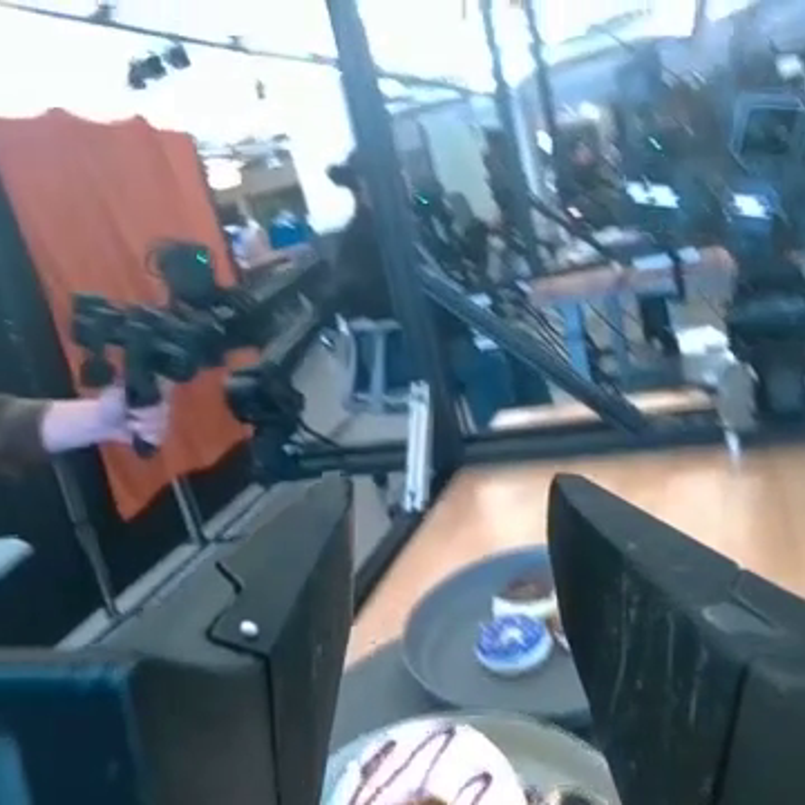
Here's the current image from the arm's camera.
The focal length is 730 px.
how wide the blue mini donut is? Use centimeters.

4.8 cm

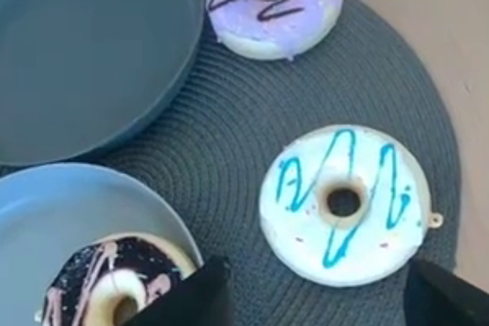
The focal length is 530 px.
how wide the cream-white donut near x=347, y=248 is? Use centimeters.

8.0 cm

